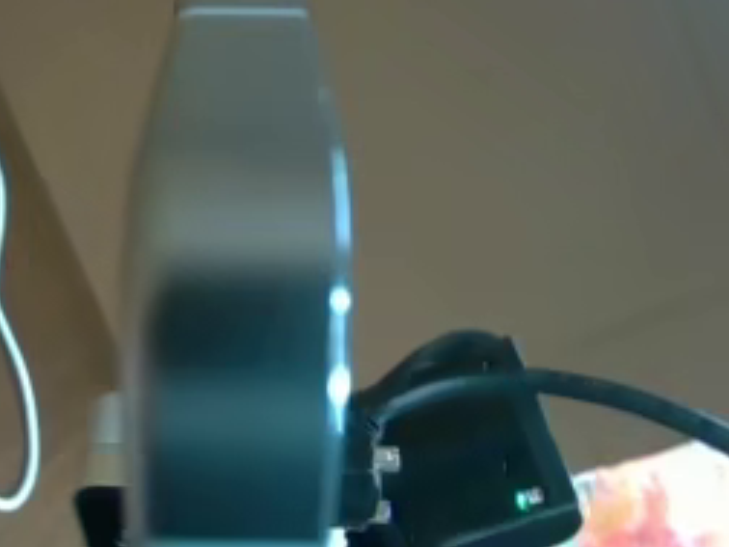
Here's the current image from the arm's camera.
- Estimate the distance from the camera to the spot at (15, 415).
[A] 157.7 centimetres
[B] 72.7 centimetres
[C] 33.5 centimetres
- [B]
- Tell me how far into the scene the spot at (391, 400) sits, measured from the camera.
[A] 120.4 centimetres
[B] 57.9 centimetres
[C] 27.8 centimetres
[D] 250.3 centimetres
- [C]
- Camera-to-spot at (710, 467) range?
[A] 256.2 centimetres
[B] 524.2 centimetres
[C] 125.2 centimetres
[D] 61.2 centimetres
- [A]
